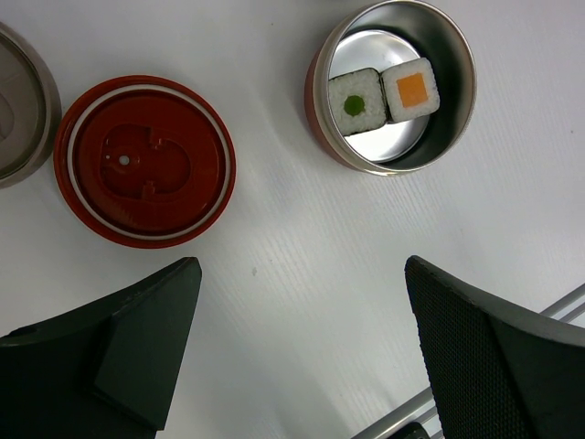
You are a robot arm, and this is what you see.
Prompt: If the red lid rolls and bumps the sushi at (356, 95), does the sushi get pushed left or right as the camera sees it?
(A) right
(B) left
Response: (A) right

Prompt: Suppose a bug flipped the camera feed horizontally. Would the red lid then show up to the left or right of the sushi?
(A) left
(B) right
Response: (B) right

